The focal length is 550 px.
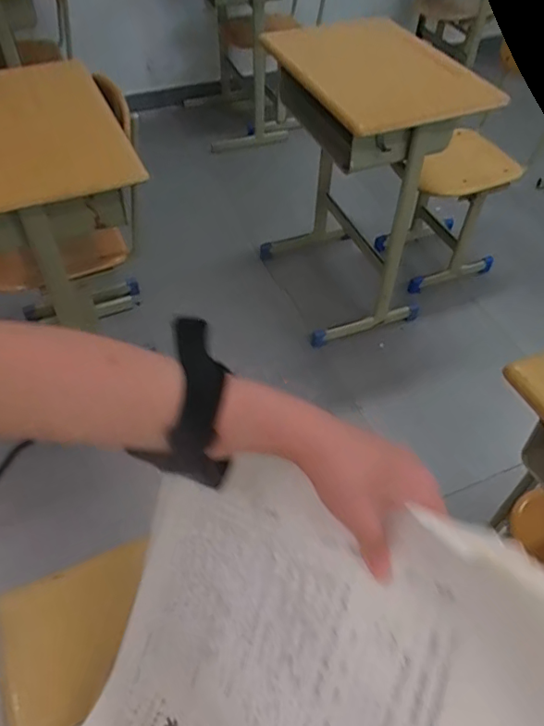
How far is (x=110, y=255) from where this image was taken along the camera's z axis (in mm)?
1347

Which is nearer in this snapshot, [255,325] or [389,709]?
[389,709]

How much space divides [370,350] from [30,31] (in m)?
1.760

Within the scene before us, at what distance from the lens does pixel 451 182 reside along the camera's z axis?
5.590 feet

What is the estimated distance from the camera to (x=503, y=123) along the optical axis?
1.971 metres

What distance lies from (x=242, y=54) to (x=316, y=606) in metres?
2.749

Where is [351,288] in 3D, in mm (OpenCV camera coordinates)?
(332, -312, 2297)

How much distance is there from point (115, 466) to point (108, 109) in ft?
2.800

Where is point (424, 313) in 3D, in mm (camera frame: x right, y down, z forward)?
(536, -174, 1928)

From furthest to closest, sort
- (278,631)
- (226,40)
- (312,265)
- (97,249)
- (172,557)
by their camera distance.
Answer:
(226,40)
(312,265)
(97,249)
(172,557)
(278,631)

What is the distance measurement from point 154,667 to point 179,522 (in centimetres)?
11.3

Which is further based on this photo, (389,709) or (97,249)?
(97,249)

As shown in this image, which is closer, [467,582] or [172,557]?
[467,582]

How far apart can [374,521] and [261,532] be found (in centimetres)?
9.7

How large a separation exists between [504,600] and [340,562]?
0.352 feet

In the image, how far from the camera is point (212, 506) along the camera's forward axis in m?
0.439

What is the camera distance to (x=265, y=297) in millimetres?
2195

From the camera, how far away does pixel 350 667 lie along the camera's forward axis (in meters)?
0.362

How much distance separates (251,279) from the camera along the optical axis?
2117 mm

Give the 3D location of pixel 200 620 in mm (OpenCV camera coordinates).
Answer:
(-55, 198, 421)

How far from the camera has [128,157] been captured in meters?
1.241

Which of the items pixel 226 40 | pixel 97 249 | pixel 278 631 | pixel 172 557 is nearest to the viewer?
pixel 278 631

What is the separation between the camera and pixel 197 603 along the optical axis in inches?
16.73
